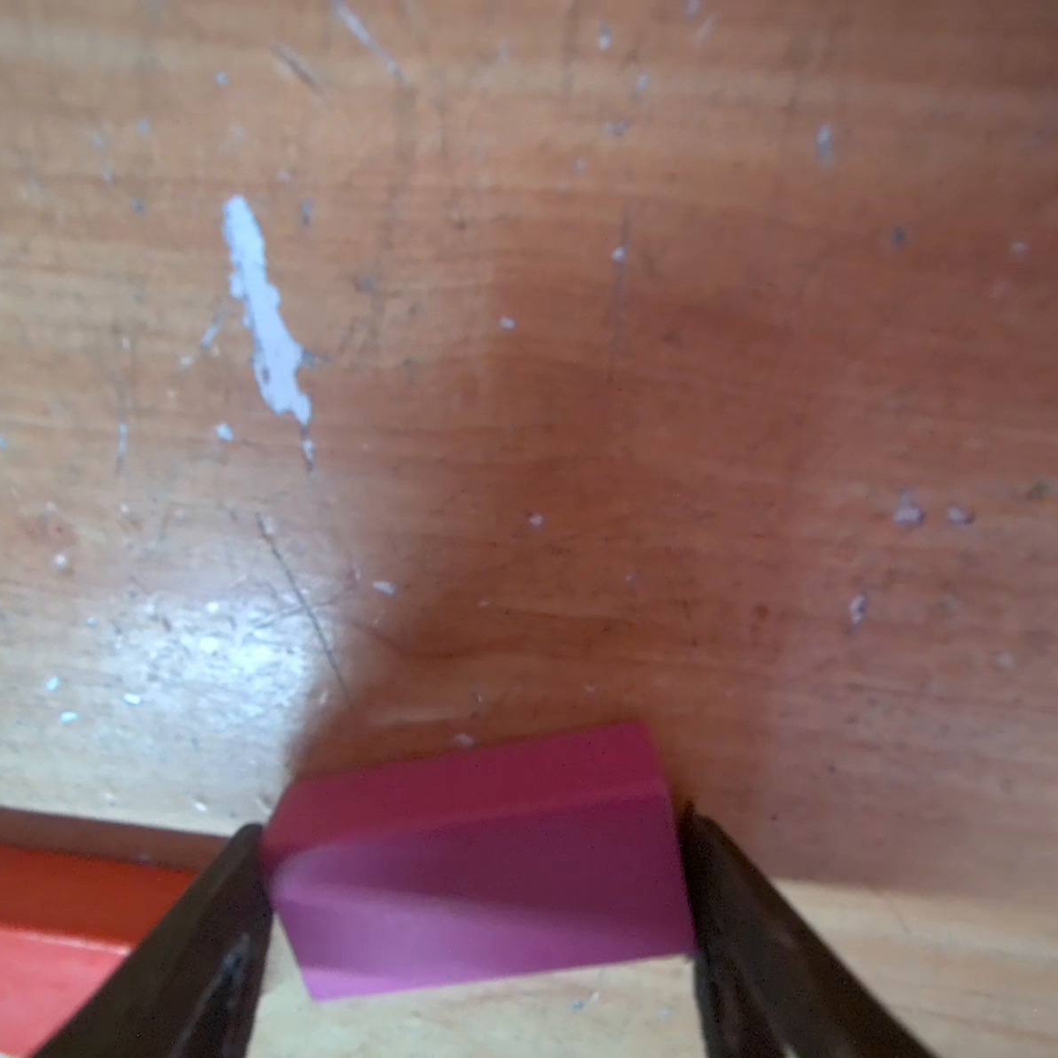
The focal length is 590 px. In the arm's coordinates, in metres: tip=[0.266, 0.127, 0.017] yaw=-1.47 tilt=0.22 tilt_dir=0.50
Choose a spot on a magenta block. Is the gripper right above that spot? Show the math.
Magenta block: pixel (473, 880)
Going straight down, the gripper lands at: (482, 855)
Offset right in the image ≈ 0.000 m
Offset up in the image ≈ 0.005 m, after correcting for the viewing angle (in raw pixels, the point is below the landing spot)
Image right, in the arm's axes = (cos(yaw), sin(yaw)) = (cos(-1.47), sin(-1.47)) = (0.101, -0.995)
Image up, in the arm's axes = (-sin(yaw), cos(yaw)) = (0.995, 0.101)
Move = offset right × image right + offset up × image up = 0.000 × (0.101, -0.995) + 0.005 × (0.995, 0.101) = (0.005, 0.001) m
New position = tip + move = (0.266, 0.127) + (0.005, 0.001) = (0.271, 0.128) m
Length of the move = √(0.005² + 0.001²) = 0.005 m
Lined up (within 0.02 m)? 0.005 < 0.02, so yes
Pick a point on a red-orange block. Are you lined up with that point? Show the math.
Red-orange block: pixel (16, 935)
Going straight down, the gripper lands at: (482, 855)
Offset right in the image ≈ -0.075 m
Offset up in the image ≈ -0.012 m
Image right, in the arm's axes = (cos(yaw), sin(yaw)) = (cos(-1.47), sin(-1.47)) = (0.101, -0.995)
Image up, in the arm's axes = (-sin(yaw), cos(yaw)) = (0.995, 0.101)
Move = offset right × image right + offset up × image up = -0.075 × (0.101, -0.995) + (-0.012) × (0.995, 0.101) = (-0.020, 0.073) m
New position = tip + move = (0.266, 0.127) + (-0.020, 0.073) = (0.246, 0.200) m
Length of the move = √((-0.020)² + 0.073²) = 0.076 m
Lined up (within 0.02 m)? 0.076 ≥ 0.02, so no
